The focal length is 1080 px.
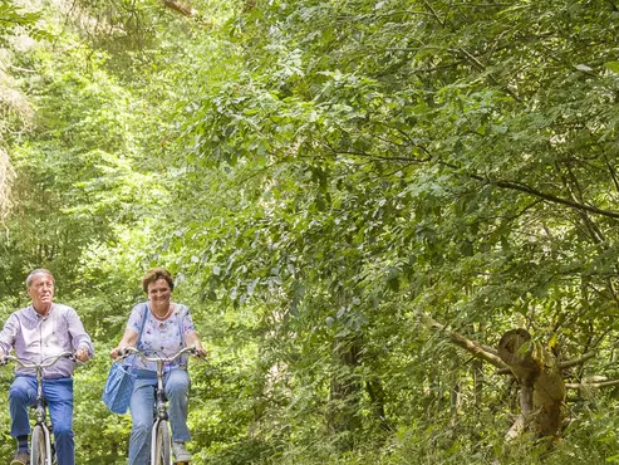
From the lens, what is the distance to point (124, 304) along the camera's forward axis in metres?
26.3

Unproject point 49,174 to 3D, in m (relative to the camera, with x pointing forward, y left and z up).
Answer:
(28.22, 6.82, 1.54)

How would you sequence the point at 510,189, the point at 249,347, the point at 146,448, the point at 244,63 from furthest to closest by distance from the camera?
the point at 249,347 → the point at 244,63 → the point at 146,448 → the point at 510,189

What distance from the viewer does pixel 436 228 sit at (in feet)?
24.7

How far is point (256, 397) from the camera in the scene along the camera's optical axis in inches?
639

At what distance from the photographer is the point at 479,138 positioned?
7.46 m

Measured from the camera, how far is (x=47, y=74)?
25.7 meters

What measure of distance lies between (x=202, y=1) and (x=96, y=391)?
10044 mm

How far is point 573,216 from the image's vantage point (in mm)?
9299

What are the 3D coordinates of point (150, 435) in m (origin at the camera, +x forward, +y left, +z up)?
(9.39, 1.41, -1.79)

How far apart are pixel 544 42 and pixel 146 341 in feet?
13.7

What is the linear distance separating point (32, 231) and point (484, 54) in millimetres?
18916

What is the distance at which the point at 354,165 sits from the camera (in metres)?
8.30

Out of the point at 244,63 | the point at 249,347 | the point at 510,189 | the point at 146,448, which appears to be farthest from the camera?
the point at 249,347

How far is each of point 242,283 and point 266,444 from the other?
26.1ft

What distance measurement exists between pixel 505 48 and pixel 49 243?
2094 centimetres

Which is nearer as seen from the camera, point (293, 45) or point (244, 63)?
point (293, 45)

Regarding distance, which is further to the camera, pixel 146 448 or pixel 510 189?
pixel 146 448

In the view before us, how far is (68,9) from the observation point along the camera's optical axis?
15.7m

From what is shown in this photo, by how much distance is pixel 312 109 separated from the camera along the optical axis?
7989 mm

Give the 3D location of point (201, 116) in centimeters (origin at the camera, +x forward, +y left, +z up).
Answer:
(829, 82, 88)

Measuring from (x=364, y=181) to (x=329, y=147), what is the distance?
375 millimetres
